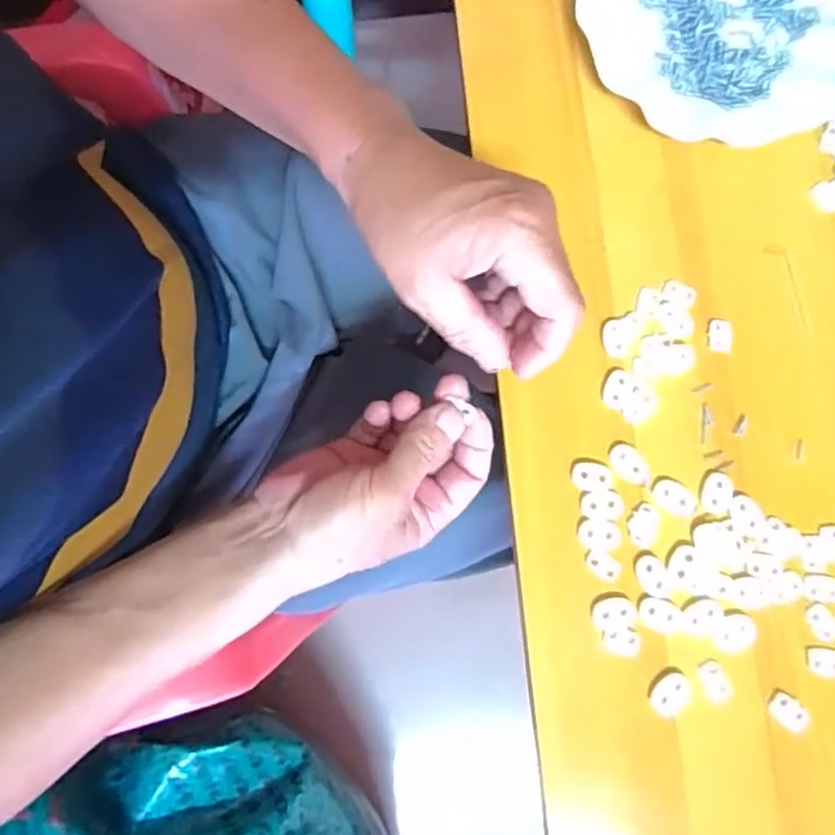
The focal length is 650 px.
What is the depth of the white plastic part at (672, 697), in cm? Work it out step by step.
Endpoints: (669, 670), (669, 719)
Actual size ≈ 2.6 cm
Size in pixels = 719 − 670 = 49 px
Distance = focal length × actual size ÷ size in pixels = 650 × 2.6 ÷ 49 = 34.5 cm
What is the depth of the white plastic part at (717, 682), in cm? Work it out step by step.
Endpoints: (706, 661), (723, 703)
Actual size ≈ 2.5 cm
Size in pixels = √((723 − 706)² + (703 − 661)²) = 45 px
Distance = focal length × actual size ÷ size in pixels = 650 × 2.5 ÷ 45 = 36.1 cm
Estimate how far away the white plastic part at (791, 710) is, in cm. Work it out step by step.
Endpoints: (772, 695), (806, 730)
Actual size ≈ 2.6 cm
Size in pixels = √((806 − 772)² + (730 − 695)²) = 49 px
Distance = focal length × actual size ÷ size in pixels = 650 × 2.6 ÷ 49 = 34.5 cm
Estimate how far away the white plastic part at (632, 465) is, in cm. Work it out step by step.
Endpoints: (611, 447), (648, 483)
Actual size ≈ 2.9 cm
Size in pixels = √((648 − 611)² + (483 − 447)²) = 52 px
Distance = focal length × actual size ÷ size in pixels = 650 × 2.9 ÷ 52 = 36.2 cm
